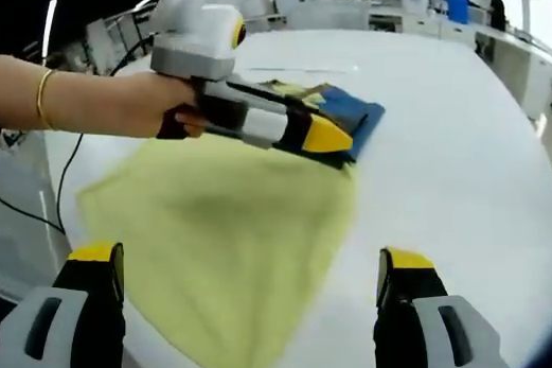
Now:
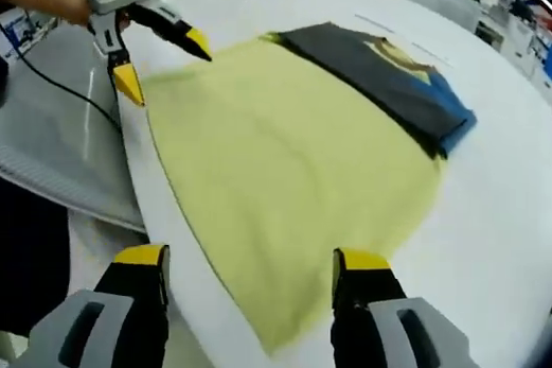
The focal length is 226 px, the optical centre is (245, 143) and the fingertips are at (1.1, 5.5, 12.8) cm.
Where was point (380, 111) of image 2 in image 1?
[280, 152]
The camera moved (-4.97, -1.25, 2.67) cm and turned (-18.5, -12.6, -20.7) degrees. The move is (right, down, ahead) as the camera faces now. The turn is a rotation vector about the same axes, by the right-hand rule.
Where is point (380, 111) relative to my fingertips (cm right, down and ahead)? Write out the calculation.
In image 1: (280, 152)
Lens distortion: too large to triangulate
Depth by eye ≈ 22.3 cm
Right of the camera ≈ 15.5 cm
Down from the camera ≈ -3.6 cm
Offset = (right, down, depth) - fingertips = (15.5, -3.6, 22.3) - (1.1, 5.5, 12.8) = (14.4, -9.1, 9.5) cm
Would closing now pinch that exact spot? no
